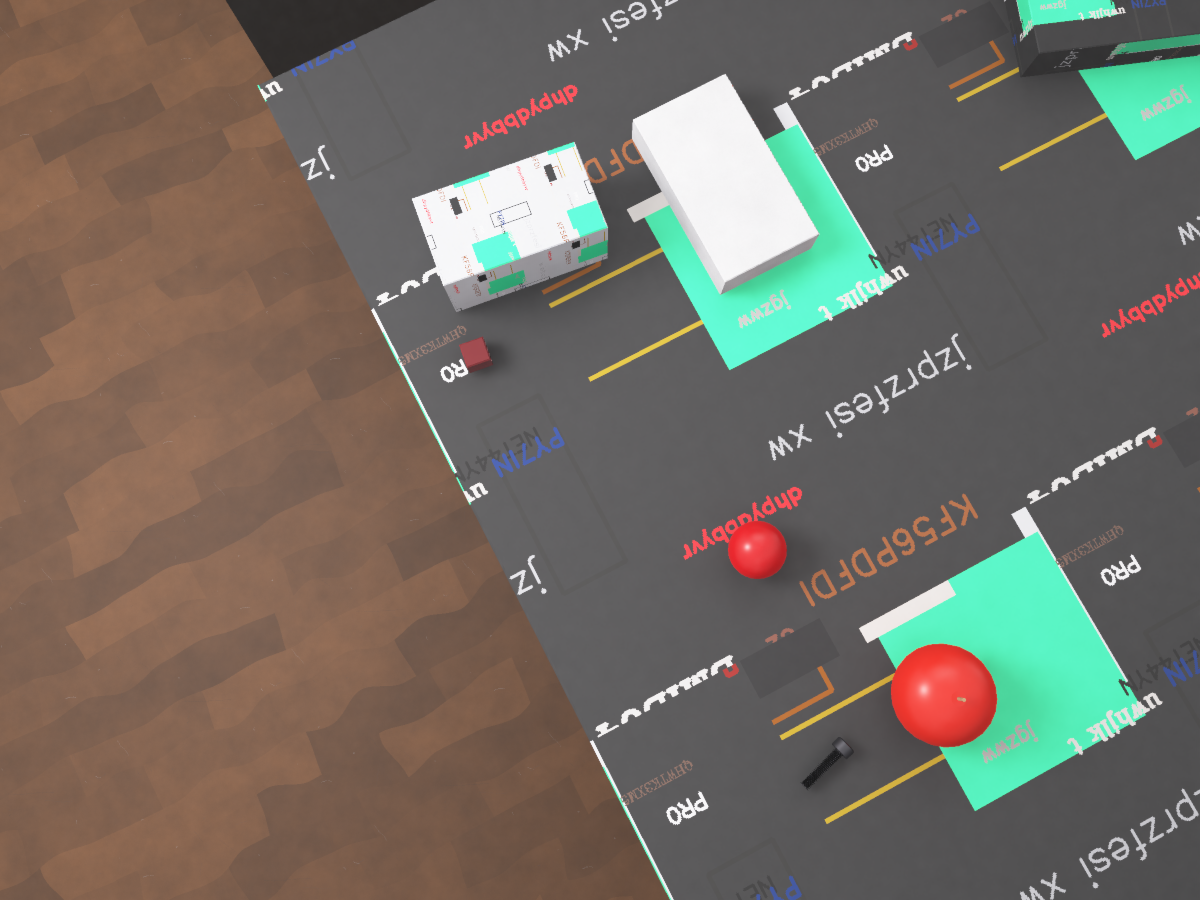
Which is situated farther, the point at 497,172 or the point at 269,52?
the point at 269,52

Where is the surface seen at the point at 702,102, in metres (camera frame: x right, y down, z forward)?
(0.080, -0.271, 0.808)

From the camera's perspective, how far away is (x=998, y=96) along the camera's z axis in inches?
33.23

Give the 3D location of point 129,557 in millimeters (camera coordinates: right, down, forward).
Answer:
(-641, 147, 1414)

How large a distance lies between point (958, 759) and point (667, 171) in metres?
0.492

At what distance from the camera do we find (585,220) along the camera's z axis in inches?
29.80

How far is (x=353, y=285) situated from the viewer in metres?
1.472

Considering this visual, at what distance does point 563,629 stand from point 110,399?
3.146ft

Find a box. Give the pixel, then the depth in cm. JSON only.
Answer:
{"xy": [513, 226], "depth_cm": 75.6}

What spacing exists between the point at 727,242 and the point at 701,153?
74 millimetres

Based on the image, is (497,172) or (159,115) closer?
(497,172)

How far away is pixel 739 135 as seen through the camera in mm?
804

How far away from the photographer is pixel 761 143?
80.2cm

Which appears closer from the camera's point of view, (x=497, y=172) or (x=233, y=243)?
(x=497, y=172)

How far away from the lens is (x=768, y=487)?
795mm

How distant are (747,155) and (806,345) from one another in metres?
0.154

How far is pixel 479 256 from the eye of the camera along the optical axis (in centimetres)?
75.3

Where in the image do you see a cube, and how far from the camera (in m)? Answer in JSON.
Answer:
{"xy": [476, 354], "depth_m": 0.792}

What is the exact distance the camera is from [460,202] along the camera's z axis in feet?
2.491
